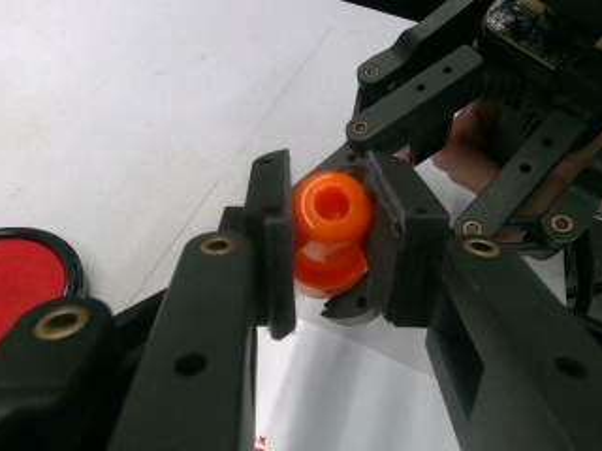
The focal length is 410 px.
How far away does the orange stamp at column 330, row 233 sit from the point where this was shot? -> 9.9 cm
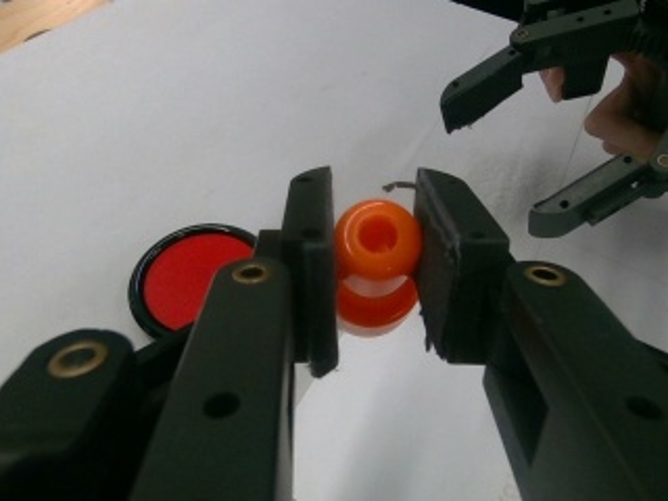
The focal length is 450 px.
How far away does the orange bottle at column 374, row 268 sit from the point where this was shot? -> 10.2 cm
